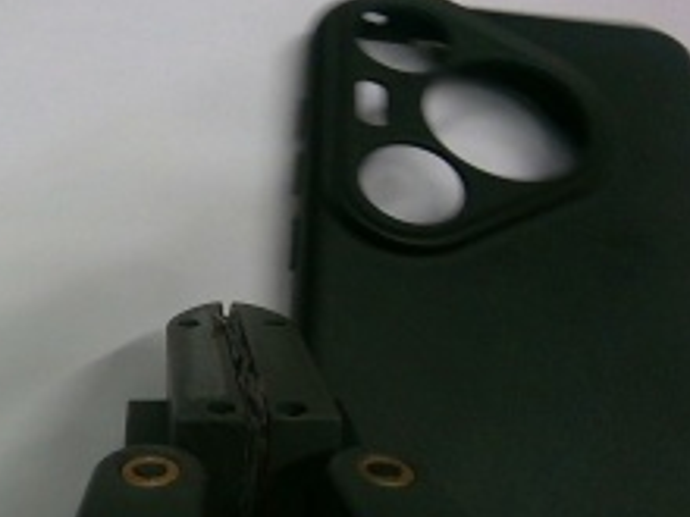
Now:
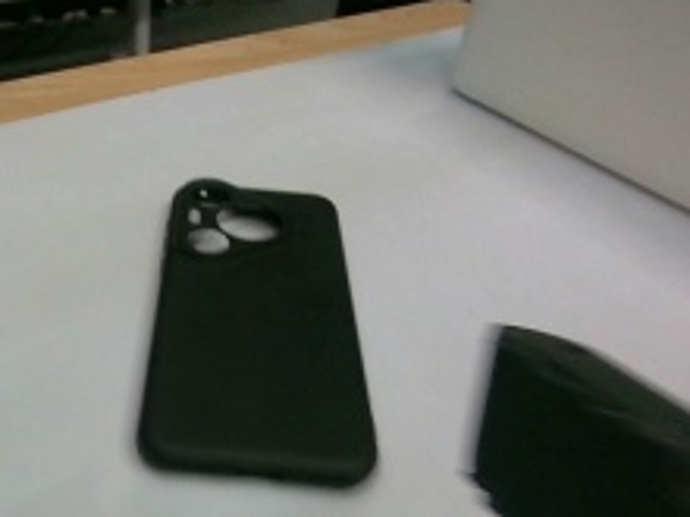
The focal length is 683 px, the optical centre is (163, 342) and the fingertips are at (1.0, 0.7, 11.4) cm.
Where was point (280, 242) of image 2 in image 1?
[587, 185]
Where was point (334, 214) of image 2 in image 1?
out of view
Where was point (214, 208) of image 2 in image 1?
[418, 75]
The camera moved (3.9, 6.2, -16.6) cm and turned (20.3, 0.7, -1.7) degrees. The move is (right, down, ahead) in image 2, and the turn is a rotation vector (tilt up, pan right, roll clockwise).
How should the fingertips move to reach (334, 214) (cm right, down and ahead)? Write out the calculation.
Same point in image 1: out of view, so can't triangulate
Depth by eye ≈ 31.2 cm
Right of the camera = (x - centre x) * depth / focal length = (334 - 163) * 31.2 / 683 = 7.8 cm
Down from the camera = (y - centre y) * depth / focal length = (214 - 342) * 31.2 / 683 = -5.8 cm
From the fingertips = (right, down, depth) - fingertips = (7.8, -5.8, 31.2) - (1.0, 0.7, 11.4) = (6.8, -6.5, 19.8) cm
Is that point where the fingertips would close? no
